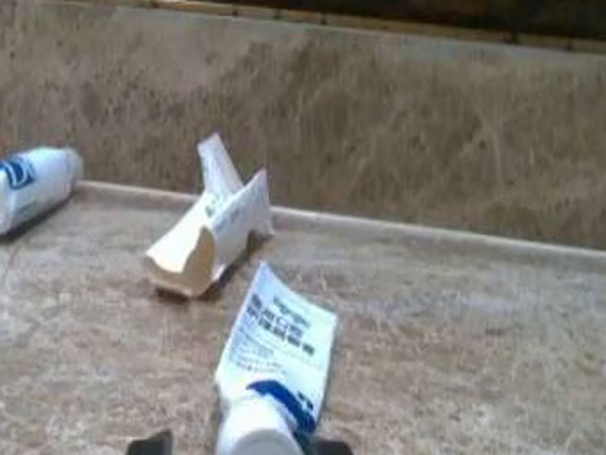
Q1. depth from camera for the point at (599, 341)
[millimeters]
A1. Depth: 378 mm.

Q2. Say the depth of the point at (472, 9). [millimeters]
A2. The camera is 494 mm from the point at (472, 9).

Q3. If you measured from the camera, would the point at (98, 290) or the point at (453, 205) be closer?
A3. I'd say the point at (98, 290).

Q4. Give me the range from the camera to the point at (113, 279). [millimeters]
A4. It's roughly 350 mm from the lens.

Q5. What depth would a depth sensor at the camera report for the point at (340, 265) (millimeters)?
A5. Looks like 424 mm.

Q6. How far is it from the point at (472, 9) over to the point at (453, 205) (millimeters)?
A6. Straight line: 121 mm.

